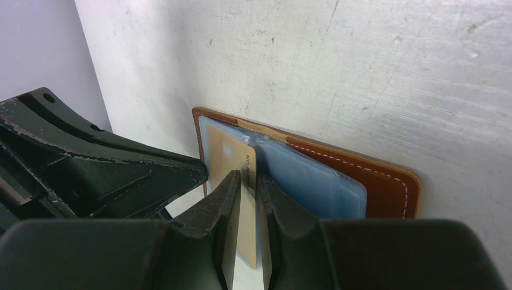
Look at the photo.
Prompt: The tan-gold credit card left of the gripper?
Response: Yes

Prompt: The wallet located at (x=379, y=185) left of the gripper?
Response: No

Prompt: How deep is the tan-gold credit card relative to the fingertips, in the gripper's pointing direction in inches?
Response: 0.6 inches

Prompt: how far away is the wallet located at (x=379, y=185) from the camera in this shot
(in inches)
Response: 3.7 inches

